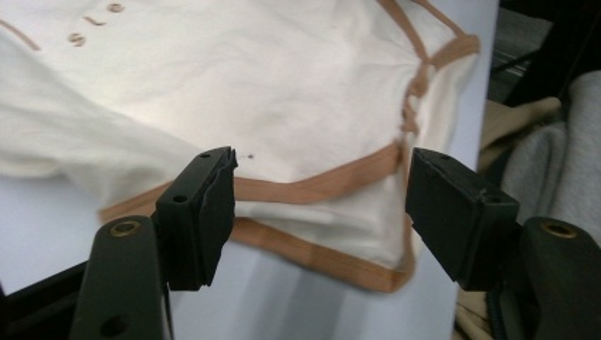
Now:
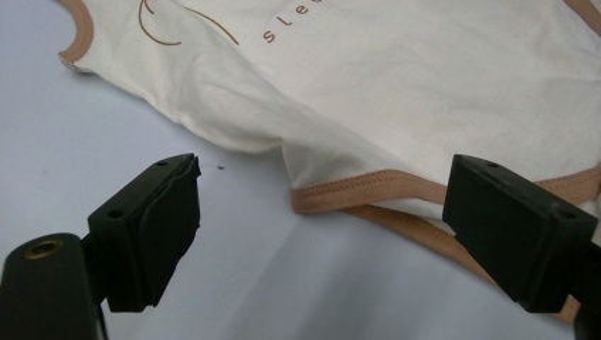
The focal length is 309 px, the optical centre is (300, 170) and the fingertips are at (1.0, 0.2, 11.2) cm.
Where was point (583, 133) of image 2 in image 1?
[382, 114]
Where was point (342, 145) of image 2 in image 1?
[136, 155]
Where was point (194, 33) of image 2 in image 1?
out of view
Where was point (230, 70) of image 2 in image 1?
[12, 82]
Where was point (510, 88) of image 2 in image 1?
[327, 77]
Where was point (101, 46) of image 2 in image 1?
out of view
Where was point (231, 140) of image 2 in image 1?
[14, 166]
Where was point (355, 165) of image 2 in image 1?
[153, 175]
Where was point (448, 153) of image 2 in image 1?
[273, 147]
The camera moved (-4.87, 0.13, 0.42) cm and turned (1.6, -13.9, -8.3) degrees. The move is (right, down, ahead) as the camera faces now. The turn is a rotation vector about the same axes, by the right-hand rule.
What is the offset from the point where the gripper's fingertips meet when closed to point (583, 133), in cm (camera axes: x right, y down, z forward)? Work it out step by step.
In image 1: (382, 114)
Lens distortion: small
With the camera's turn undone = (382, 114) rotated by (-1.6, 13.9, 8.3) degrees = (476, 137)
Disparity in x = 476 - 583 = -107 px
Pixels from centre = 476 - 300 = 176 px
Depth = (focal length * move right - pixels from centre * move ahead) / disparity = (309 * (-4.87) - 176 * 0.42) / (-107) = (-1504.83 - 73.92) / (-107) = -1578.75 / (-107) = 14.8 cm
Right of the camera = (x - centre x) * depth / focal length = (583 - 300) * 14.8 / 309 = 13.6 cm
Down from the camera = (y - centre y) * depth / focal length = (133 - 170) * 14.8 / 309 = -1.8 cm
From the fingertips = (right, down, depth) - fingertips = (13.6, -1.8, 14.8) - (1.0, 0.2, 11.2) = (12.6, -2.0, 3.6) cm
Between the fingers? no
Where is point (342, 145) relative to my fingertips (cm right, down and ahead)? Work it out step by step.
In image 1: (136, 155)
Lens distortion: small
With the camera's turn undone = (136, 155) rotated by (-1.6, 13.9, 8.3) degrees = (225, 148)
Disparity in x = 225 - 342 = -117 px
Pixels from centre = 225 - 300 = -75 px
Depth = (focal length * move right - pixels from centre * move ahead) / disparity = (309 * (-4.87) - (-75) * 0.42) / (-117) = (-1504.83 - (-31.5)) / (-117) = -1473.33 / (-117) = 12.6 cm
Right of the camera = (x - centre x) * depth / focal length = (342 - 300) * 12.6 / 309 = 1.7 cm
Down from the camera = (y - centre y) * depth / focal length = (145 - 170) * 12.6 / 309 = -1.0 cm
From the fingertips = (right, down, depth) - fingertips = (1.7, -1.0, 12.6) - (1.0, 0.2, 11.2) = (0.7, -1.2, 1.4) cm
Between the fingers? no
